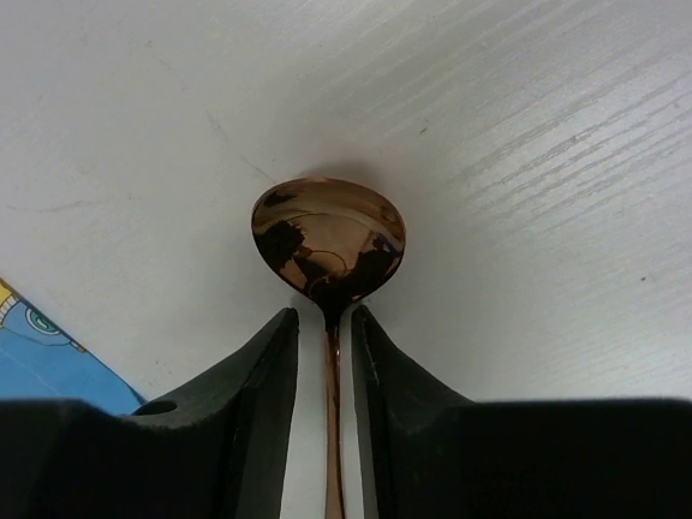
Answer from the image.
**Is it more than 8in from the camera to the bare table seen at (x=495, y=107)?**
No.

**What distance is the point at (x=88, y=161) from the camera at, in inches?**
5.1

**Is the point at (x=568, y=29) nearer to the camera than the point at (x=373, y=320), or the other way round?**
point at (x=568, y=29)

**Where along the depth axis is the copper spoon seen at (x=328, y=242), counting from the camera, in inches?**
4.7

